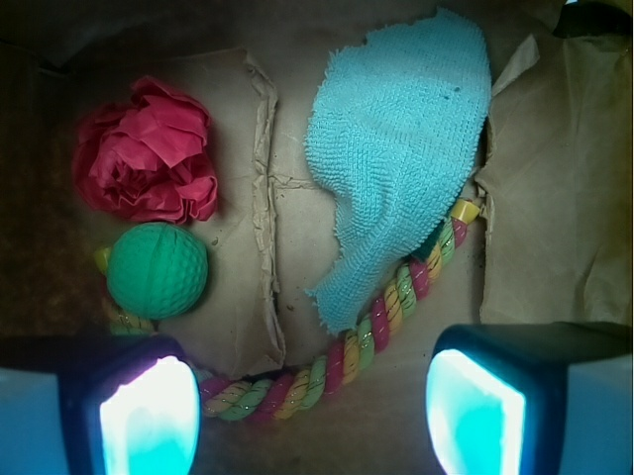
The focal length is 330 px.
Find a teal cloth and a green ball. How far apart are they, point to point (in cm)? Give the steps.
Teal cloth: at (402, 140), depth ≈ 12.3 cm
Green ball: at (158, 269), depth ≈ 12.9 cm
Difference across the image ≈ 10.7 cm
Depth difference = 12.9 - 12.3 = 0.6 cm
Distance = √(difference across the image² + depth difference²) = √(10.7² + 0.6²) = 10.7 cm
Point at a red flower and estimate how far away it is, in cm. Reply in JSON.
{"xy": [148, 163], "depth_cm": 10.9}
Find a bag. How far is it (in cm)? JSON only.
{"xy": [555, 237], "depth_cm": 16.1}
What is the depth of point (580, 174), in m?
0.156
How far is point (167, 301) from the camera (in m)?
0.131
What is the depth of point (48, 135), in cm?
14.0
